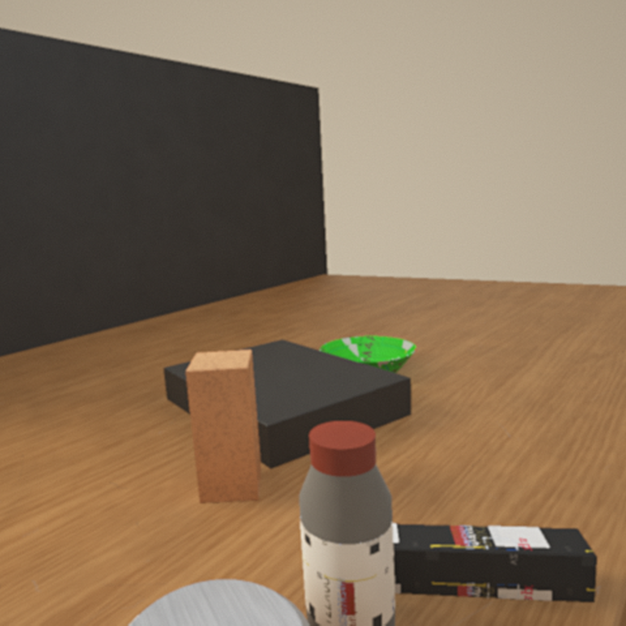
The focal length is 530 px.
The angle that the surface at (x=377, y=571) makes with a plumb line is 0°.
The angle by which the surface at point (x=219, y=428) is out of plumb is 0°.
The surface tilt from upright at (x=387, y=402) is 0°.
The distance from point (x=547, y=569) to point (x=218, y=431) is 20.8 centimetres.
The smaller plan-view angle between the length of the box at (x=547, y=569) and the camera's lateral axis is 4°.
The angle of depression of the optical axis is 12°.
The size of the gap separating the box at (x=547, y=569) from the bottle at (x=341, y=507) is 0.5 centimetres.
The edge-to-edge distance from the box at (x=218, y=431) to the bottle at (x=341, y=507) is 10.6 centimetres.
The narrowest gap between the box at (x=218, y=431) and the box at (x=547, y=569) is 10.0 centimetres.
